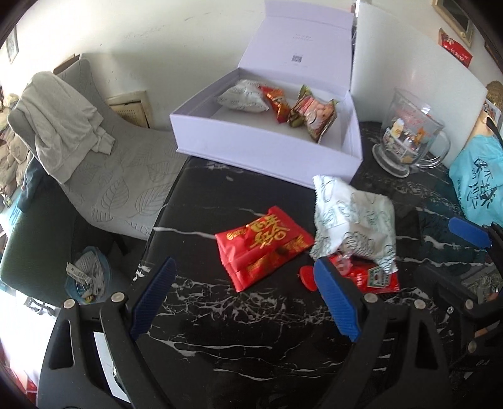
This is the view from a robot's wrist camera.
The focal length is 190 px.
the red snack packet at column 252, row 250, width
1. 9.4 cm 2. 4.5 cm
2
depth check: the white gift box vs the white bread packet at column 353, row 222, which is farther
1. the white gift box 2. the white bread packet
1
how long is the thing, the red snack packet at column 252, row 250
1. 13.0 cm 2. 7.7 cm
2
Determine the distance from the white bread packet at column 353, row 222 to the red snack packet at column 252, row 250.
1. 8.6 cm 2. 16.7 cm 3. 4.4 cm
1
